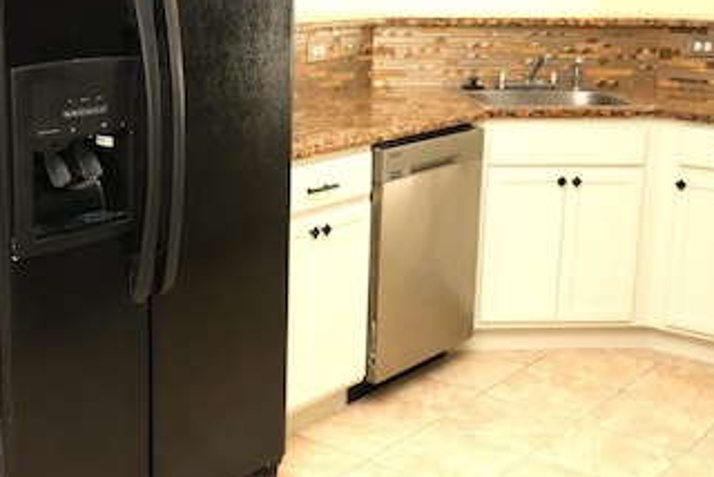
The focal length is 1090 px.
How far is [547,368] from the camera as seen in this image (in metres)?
4.01

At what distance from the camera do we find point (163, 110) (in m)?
2.30

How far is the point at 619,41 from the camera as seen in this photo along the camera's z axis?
4496mm

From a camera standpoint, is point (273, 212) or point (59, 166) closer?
point (59, 166)

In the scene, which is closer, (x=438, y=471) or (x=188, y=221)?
(x=188, y=221)

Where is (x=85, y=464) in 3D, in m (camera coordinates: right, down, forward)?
(-0.59, 0.50, 2.37)

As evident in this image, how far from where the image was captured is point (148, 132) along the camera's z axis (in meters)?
2.26

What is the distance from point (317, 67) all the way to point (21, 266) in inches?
85.1

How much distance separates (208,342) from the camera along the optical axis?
2646mm

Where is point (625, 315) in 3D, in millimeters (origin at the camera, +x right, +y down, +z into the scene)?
(985, 280, 4188)

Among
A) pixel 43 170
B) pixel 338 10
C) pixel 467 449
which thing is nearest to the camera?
pixel 43 170

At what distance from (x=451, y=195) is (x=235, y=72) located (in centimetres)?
135

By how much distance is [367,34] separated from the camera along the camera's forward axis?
431 centimetres

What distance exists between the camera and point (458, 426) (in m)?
3.48

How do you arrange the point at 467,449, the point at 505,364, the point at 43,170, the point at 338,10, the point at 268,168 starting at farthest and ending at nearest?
the point at 338,10, the point at 505,364, the point at 467,449, the point at 268,168, the point at 43,170

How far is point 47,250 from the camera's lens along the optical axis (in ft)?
7.06

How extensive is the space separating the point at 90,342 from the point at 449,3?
4116mm

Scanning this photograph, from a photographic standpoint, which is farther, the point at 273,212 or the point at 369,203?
the point at 369,203

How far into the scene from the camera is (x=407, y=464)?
10.5ft

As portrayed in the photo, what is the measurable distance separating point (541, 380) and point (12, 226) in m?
2.29

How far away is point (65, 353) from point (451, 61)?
2537mm

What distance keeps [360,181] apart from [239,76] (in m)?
0.84

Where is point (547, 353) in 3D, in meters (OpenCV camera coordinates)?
(0.70, 0.42, 4.17)
